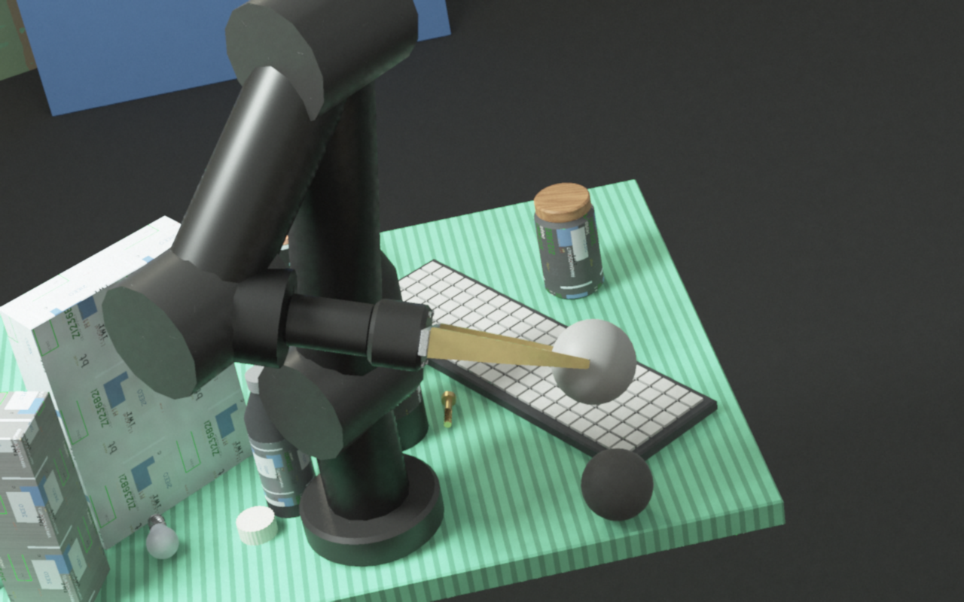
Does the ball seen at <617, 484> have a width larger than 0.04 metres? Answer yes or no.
Yes
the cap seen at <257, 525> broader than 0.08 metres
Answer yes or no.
No
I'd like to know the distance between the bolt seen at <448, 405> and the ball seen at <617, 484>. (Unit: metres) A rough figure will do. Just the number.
0.3
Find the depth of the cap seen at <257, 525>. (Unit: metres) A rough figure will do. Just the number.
1.8
